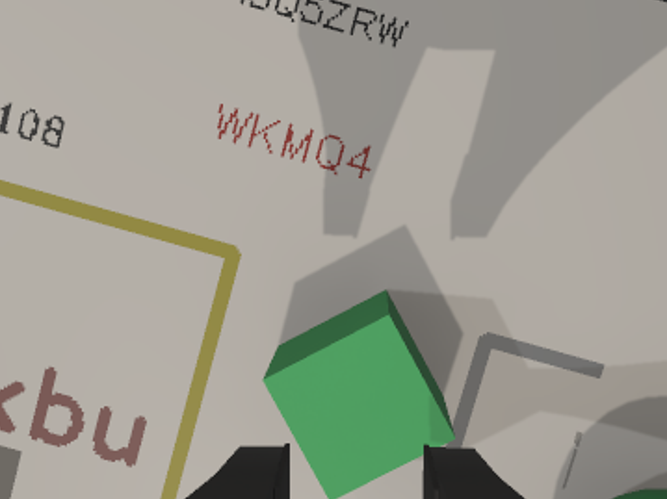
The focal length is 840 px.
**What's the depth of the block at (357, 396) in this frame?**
Depth: 17.1 cm.

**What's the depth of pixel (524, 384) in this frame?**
Depth: 19.8 cm.

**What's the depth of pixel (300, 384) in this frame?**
Depth: 17.1 cm.

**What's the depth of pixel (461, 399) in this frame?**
Depth: 20.0 cm.

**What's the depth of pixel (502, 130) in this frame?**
Depth: 19.1 cm.

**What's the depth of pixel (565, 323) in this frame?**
Depth: 19.6 cm.

